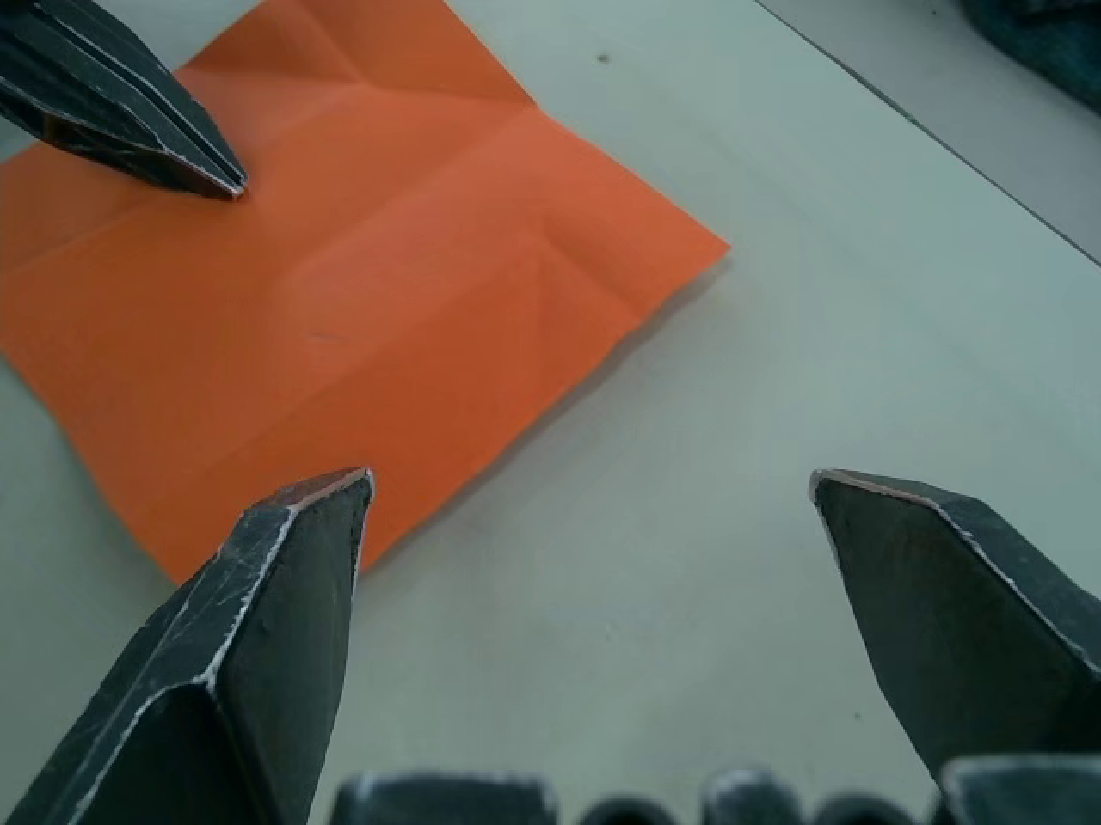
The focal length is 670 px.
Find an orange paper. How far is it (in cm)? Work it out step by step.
Pixel: (430, 258)
Edge pixels: (82, 458), (513, 81)
Size in pixels = √((513 − 82)² + (458 − 81)²) = 573 px
Physical size ≈ 14.9 cm
Depth = focal length × physical size ÷ size in pixels = 670 × 14.9 ÷ 573 = 17.4 cm
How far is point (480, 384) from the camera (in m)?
0.156
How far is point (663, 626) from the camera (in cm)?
14.1
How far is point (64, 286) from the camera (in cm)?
16.0
